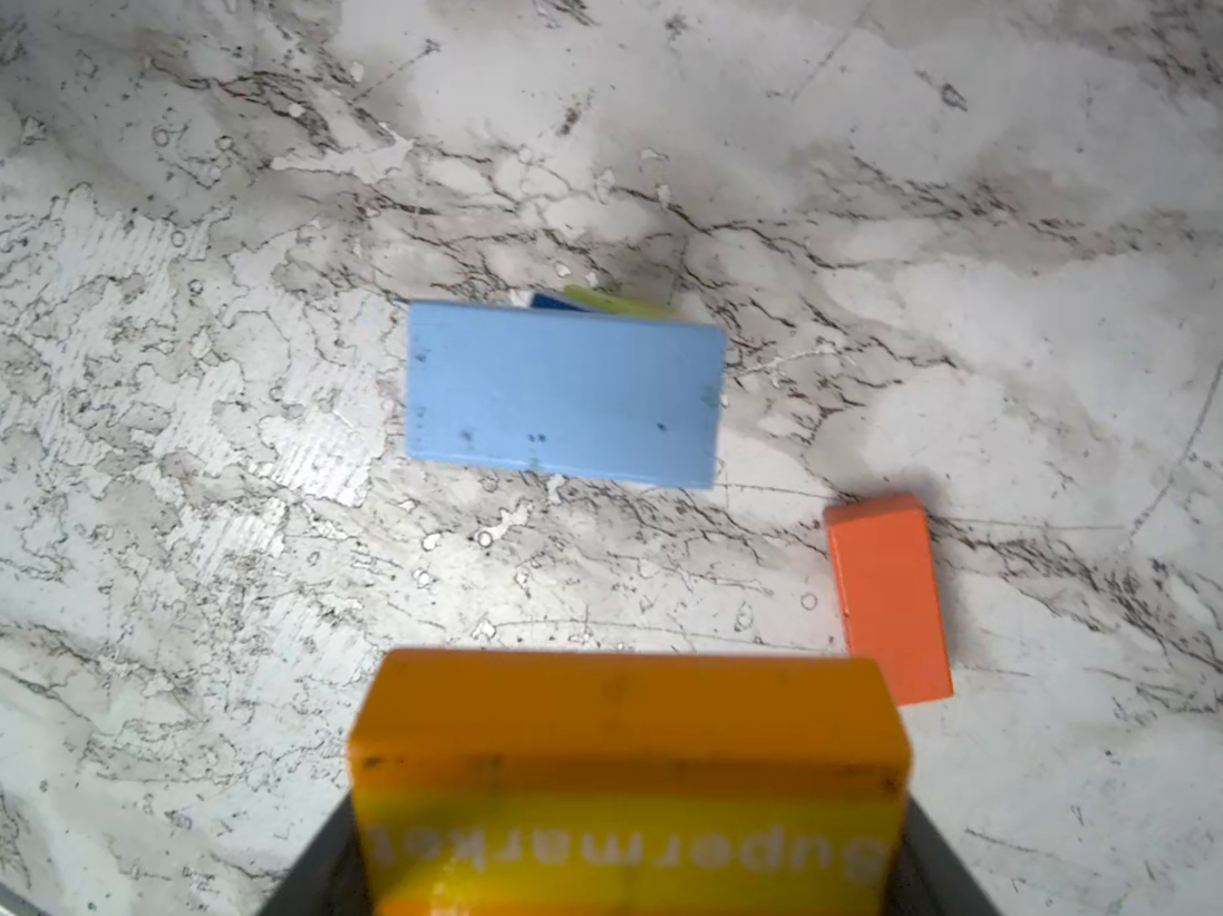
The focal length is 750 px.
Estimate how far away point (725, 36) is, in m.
0.23
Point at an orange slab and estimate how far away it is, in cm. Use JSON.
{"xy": [889, 597], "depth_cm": 23.2}
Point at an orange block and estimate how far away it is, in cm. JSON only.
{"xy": [629, 801], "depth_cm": 7.4}
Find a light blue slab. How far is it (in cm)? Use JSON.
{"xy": [565, 391], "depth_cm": 14.0}
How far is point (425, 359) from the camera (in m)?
0.14
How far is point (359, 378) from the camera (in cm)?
25.3
